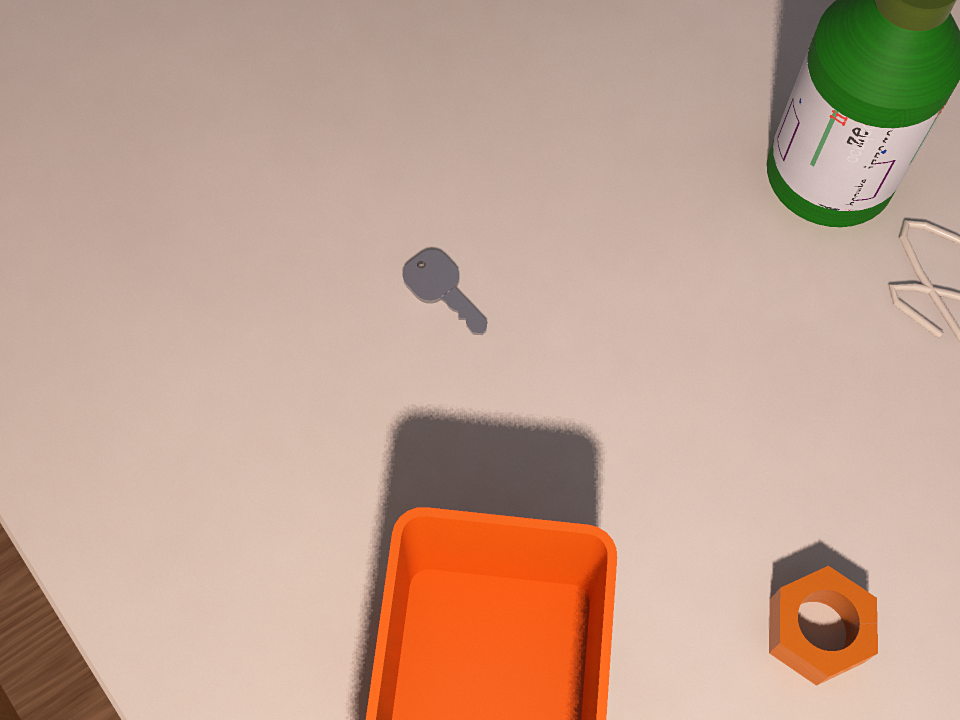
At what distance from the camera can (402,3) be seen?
2.161 ft

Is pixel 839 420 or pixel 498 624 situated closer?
pixel 498 624

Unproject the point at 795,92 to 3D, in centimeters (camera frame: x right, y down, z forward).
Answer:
(13.8, -11.7, 56.6)

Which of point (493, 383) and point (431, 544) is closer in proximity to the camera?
point (431, 544)

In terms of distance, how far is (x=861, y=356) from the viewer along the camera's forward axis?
22.85 inches

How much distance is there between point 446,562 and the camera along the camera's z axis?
1.717 feet

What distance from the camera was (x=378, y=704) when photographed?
44.3 cm

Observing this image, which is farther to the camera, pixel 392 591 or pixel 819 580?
pixel 819 580

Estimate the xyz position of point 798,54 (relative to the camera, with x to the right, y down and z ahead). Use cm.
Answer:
(16.0, -15.3, 64.8)

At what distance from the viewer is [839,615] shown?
20.96 inches

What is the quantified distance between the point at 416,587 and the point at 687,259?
0.650 ft

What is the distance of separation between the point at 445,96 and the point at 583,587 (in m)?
0.25

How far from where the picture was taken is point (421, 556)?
51.6 centimetres

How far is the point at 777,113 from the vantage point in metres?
0.63

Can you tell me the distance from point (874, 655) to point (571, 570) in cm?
12.3

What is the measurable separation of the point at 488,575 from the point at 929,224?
0.874ft

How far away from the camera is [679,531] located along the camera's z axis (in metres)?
0.55

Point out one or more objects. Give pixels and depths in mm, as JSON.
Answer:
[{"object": "nut", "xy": [848, 608], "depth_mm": 520}]
